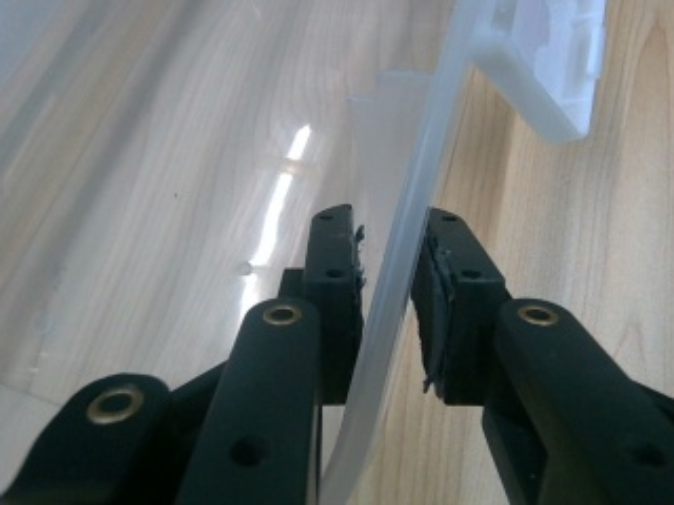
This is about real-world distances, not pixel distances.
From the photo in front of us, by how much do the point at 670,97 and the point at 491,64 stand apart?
129 mm

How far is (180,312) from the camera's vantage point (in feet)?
0.611

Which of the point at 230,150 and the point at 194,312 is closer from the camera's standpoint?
the point at 194,312

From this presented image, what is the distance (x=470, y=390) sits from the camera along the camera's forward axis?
84 millimetres

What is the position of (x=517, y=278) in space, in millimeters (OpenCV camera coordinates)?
(67, 10, 169)

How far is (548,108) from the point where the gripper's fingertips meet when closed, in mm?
63

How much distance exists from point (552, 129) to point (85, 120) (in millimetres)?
222

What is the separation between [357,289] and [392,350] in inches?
0.54

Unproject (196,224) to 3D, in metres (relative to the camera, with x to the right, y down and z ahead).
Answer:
(-0.061, -0.012, 0.201)

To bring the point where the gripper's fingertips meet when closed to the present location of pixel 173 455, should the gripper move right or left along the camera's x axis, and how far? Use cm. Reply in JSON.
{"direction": "left", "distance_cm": 3.7}

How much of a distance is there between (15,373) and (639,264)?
0.247 m

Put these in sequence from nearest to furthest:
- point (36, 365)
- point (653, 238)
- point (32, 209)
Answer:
1. point (653, 238)
2. point (36, 365)
3. point (32, 209)

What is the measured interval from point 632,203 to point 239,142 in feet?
0.555

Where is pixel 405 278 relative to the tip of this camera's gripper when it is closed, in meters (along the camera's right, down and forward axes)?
(-0.001, -0.001, -0.024)

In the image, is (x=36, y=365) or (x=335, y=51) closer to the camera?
(x=36, y=365)

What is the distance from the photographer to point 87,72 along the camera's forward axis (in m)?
0.250

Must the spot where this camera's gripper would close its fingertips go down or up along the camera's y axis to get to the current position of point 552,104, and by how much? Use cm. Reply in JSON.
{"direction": "up", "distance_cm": 4.6}

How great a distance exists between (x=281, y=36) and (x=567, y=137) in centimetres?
16.5

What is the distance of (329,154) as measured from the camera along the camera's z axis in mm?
204

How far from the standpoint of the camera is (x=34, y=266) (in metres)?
0.207

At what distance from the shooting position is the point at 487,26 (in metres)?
0.104

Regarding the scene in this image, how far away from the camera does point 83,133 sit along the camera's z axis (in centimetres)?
23.3

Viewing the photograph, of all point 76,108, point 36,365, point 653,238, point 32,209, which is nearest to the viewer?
point 653,238

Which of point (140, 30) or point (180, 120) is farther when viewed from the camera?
point (140, 30)

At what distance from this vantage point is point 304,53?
0.754ft

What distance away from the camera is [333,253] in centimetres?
9.4

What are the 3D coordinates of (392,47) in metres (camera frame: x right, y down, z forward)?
(0.028, -0.101, 0.222)
